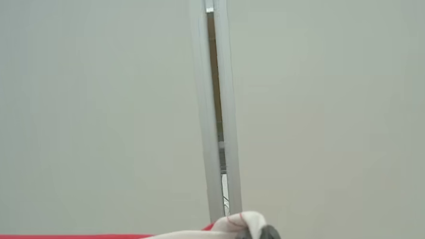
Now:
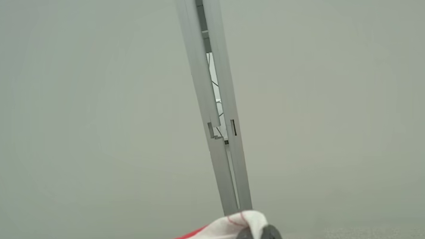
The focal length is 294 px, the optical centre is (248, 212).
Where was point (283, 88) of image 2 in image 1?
[285, 221]
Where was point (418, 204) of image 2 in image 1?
out of view
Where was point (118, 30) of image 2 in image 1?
[151, 162]
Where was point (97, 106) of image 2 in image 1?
[120, 218]
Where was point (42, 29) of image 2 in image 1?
[87, 153]
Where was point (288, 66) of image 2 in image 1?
[291, 204]
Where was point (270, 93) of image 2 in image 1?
[274, 225]
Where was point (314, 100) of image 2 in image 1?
[313, 234]
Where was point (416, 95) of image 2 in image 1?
[402, 238]
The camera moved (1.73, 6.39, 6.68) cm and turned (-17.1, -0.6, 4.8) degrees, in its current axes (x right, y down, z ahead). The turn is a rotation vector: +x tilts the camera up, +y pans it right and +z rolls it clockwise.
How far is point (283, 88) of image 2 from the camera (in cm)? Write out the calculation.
Same point in image 1: (285, 221)
Lens distortion: small
With the camera's turn undone = (285, 221) rotated by (17.1, 0.6, -4.8) degrees = (286, 128)
Disparity in y = 128 - 88 = 40 px
Pixels from centre = 128 - 212 = -84 px
Depth = (focal length × move down - pixels from centre × move ahead) / disparity = (294 × 6.39 - (-84) × 6.68) / 40 = (1878.66 - (-561.12)) / 40 = 2439.78 / 40 = 61.0 cm
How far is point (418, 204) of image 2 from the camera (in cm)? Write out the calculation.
Same point in image 1: out of view, so can't triangulate
Depth by eye ≈ 66.7 cm
